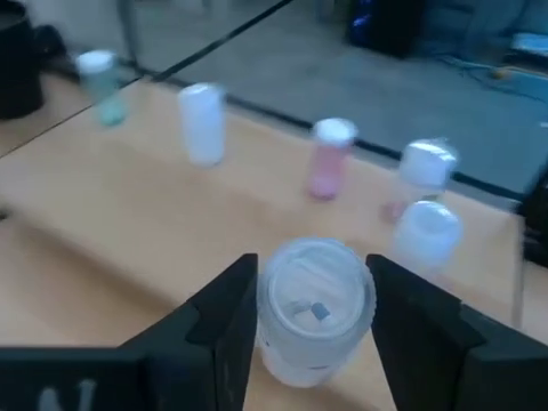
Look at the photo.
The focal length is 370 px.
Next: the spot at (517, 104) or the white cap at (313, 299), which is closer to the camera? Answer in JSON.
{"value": "white cap at (313, 299)"}
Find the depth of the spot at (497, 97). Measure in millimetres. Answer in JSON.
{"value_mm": 2269}
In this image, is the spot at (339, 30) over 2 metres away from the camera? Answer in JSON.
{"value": true}
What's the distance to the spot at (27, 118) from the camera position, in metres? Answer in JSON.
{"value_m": 0.431}
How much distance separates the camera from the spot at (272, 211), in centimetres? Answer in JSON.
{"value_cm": 28.8}
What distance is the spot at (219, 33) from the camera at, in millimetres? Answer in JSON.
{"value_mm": 2694}
